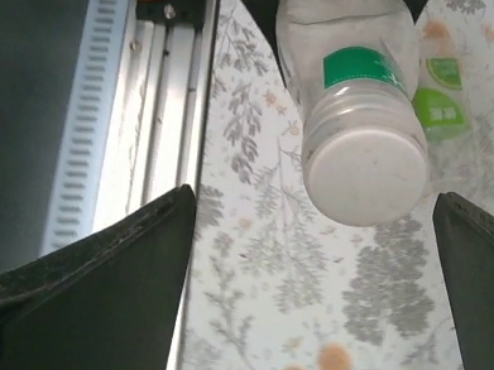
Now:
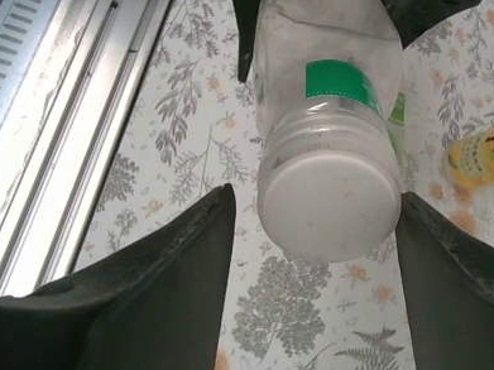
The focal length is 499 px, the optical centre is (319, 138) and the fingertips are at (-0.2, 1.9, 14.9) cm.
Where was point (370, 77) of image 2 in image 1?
[383, 52]
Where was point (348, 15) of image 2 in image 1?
[352, 3]
